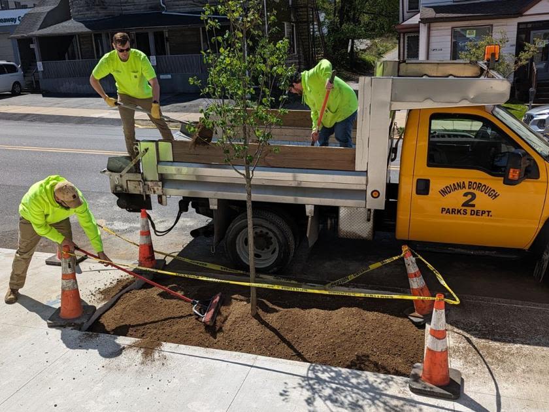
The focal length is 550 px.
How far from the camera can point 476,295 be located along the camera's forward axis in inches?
235

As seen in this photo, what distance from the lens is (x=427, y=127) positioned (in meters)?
5.61

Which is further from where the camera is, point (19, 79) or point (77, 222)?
point (19, 79)

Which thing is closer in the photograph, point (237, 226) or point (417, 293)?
point (417, 293)

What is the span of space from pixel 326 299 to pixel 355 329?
77cm

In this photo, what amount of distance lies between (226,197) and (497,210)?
9.47ft

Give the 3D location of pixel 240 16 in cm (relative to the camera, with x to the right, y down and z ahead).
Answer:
(-30, -166, 485)

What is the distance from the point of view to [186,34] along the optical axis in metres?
27.5

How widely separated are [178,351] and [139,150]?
2.53 metres

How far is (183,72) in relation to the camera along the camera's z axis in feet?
84.6

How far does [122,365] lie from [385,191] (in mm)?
3085

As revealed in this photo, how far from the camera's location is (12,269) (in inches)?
251

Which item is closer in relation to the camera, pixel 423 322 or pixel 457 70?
pixel 423 322

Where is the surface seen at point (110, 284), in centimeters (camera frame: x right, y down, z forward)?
(-191, 91, 644)

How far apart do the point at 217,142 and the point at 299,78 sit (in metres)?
3.08

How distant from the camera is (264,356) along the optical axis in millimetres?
4844

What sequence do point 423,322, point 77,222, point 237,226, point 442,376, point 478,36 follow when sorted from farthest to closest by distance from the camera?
point 478,36, point 77,222, point 237,226, point 423,322, point 442,376

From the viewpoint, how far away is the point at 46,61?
2798 centimetres

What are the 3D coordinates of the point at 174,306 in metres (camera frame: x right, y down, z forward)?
(-1.04, 1.05, 5.75)

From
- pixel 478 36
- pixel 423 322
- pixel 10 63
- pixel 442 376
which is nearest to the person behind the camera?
pixel 442 376

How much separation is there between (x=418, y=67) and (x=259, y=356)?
13.9ft

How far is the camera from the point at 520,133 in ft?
18.6

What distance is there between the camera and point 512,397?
4.21m
